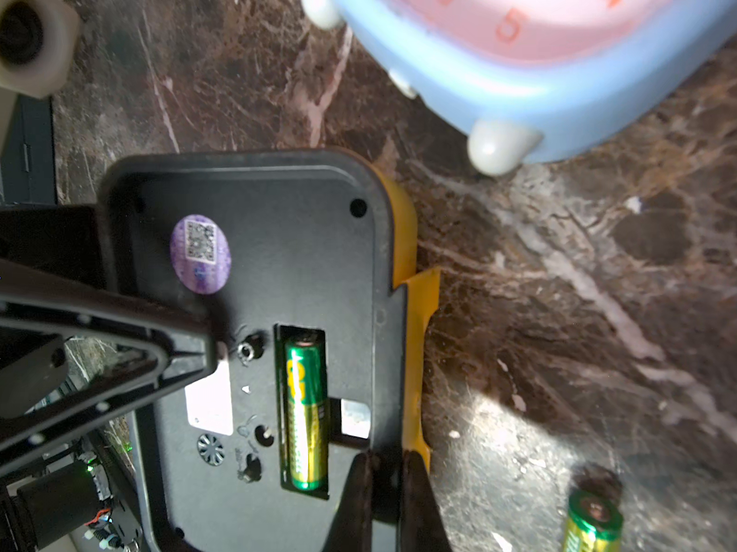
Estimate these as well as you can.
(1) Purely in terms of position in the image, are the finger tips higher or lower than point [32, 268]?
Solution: Lower
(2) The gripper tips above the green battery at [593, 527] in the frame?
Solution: Yes
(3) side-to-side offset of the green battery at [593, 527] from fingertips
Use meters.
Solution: Right by 0.060 m
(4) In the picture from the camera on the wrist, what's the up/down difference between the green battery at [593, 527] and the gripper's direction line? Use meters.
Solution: Down by 0.009 m
